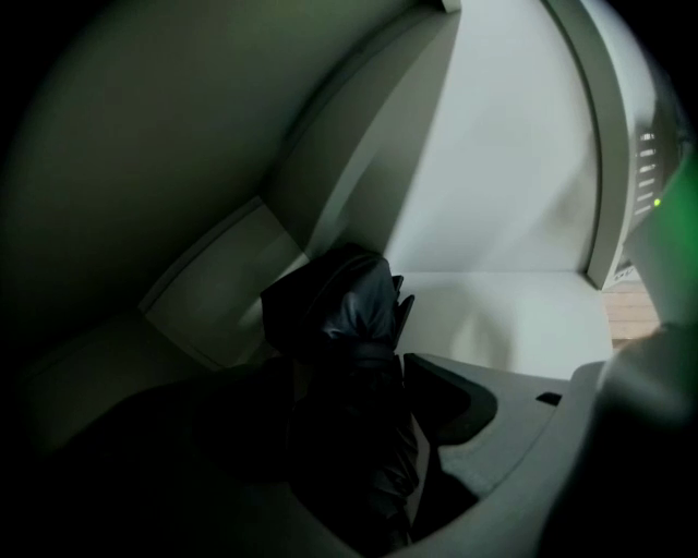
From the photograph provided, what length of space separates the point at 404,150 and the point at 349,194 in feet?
0.24

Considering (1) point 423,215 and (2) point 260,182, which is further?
(2) point 260,182

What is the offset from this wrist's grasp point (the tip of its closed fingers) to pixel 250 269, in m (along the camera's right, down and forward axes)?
(-0.189, -0.068, 0.163)

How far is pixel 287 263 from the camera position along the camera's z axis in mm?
317

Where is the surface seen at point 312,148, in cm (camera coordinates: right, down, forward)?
(-3.9, -13.5, 14.3)

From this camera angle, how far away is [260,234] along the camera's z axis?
0.920 ft

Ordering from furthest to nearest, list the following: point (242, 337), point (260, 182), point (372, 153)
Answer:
point (242, 337), point (260, 182), point (372, 153)

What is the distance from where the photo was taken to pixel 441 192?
0.12 meters

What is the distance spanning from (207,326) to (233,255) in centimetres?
13.2

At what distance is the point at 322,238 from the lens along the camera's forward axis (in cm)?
25.3

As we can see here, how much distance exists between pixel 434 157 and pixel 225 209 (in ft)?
0.92

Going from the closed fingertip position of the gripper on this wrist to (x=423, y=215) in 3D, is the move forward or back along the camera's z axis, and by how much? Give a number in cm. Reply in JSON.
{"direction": "forward", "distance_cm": 3.1}

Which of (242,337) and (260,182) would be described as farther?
(242,337)

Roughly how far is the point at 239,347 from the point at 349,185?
0.32 m

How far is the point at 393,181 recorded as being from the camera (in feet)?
0.42

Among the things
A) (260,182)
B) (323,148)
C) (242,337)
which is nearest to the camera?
(323,148)

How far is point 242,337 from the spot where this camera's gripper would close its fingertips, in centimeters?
26.2

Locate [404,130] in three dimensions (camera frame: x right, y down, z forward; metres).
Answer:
(0.038, -0.105, 0.090)

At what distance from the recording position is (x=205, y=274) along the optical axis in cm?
22.3

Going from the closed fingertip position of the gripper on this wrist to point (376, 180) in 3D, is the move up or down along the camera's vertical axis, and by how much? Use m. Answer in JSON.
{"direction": "up", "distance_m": 0.141}

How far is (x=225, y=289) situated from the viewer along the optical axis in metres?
0.24

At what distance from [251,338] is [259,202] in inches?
10.16

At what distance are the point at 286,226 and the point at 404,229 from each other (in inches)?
8.90

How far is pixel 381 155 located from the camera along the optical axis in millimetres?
114

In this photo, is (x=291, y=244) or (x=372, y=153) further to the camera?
(x=291, y=244)

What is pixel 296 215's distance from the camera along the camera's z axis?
249 mm

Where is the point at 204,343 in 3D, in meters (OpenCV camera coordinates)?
(-0.251, 0.114, 0.218)
